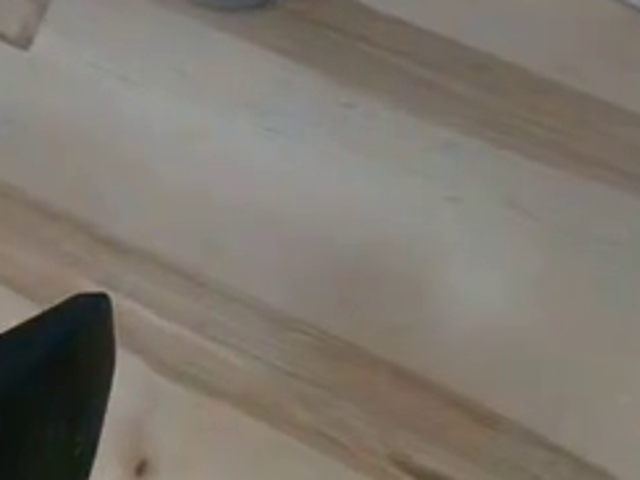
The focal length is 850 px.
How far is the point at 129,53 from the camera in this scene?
211 mm

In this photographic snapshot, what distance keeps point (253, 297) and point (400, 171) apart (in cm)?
4.5

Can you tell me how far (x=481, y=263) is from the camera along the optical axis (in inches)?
7.47

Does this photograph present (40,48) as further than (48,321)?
Yes

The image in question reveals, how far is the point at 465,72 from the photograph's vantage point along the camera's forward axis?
0.19 metres

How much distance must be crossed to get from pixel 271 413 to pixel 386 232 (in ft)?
0.16

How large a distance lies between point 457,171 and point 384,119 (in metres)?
0.02

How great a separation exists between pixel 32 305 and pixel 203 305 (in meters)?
0.04

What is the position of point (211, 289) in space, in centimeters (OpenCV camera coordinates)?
(-2.6, 1.2, 20.4)

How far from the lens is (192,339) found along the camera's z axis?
20.5 centimetres

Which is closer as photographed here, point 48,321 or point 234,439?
point 48,321

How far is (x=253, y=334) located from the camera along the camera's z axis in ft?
0.66

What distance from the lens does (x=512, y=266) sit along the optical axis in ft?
0.62

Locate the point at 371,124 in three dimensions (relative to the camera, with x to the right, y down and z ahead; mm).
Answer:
(12, -27, 196)

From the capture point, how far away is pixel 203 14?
20.7 centimetres

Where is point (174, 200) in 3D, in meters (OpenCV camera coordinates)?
(-0.035, -0.010, 0.207)

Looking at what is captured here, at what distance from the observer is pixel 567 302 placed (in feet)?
0.61

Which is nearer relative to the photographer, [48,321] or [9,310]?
[48,321]

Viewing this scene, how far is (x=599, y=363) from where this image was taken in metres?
0.18
